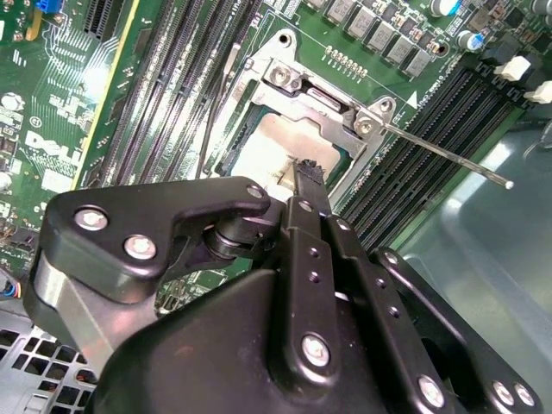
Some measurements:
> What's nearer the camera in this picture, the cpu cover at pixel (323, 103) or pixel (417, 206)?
The cpu cover at pixel (323, 103).
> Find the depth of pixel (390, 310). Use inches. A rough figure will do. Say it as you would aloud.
Three inches.
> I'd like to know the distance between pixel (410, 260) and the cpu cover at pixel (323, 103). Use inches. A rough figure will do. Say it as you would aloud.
Four inches.
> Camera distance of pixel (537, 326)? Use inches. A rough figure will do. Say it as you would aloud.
Five inches.
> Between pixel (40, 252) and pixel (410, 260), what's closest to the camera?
Pixel (40, 252).
